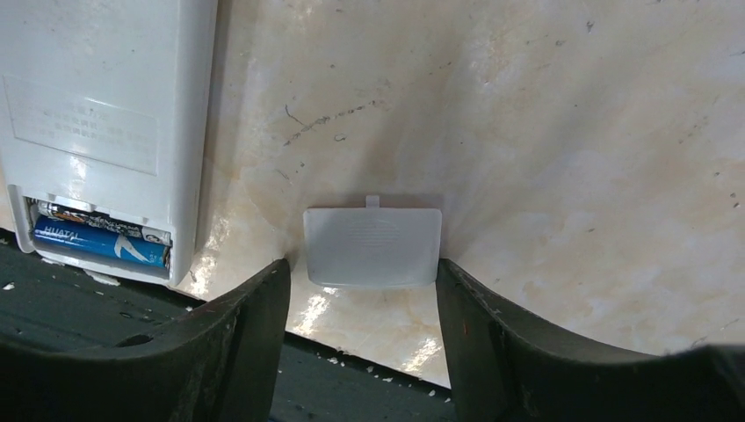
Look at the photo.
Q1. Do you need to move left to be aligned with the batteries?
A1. yes

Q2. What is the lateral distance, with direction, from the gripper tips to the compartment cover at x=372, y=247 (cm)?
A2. 0.4 centimeters to the right

